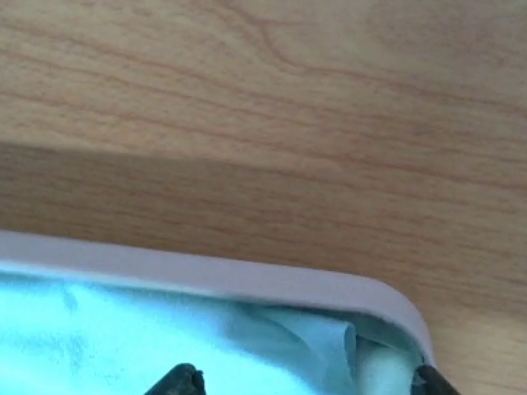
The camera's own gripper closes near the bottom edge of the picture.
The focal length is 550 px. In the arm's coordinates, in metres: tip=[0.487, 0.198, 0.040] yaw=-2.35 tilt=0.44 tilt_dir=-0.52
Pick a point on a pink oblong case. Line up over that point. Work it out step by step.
Pink oblong case: at (132, 271)
Going straight down, the gripper lands at: (317, 349)
Error right in the picture ≈ -0.040 m
Error up in the picture ≈ 0.017 m
Picture right, in the arm's axes = (cos(yaw), sin(yaw)) = (cos(-2.35), sin(-2.35)) = (-0.703, -0.711)
Picture up, in the arm's axes = (-sin(yaw), cos(yaw)) = (0.711, -0.703)
Move = error right × picture right + error up × picture up = -0.040 × (-0.703, -0.711) + 0.017 × (0.711, -0.703) = (0.040, 0.016) m
Goal = tip + move = (0.487, 0.198) + (0.040, 0.016) = (0.527, 0.214) m
Length of the move = √(0.040² + 0.016²) = 0.043 m
Lined up to begin with (within 0.02 m)? 0.043 ≥ 0.02, so no
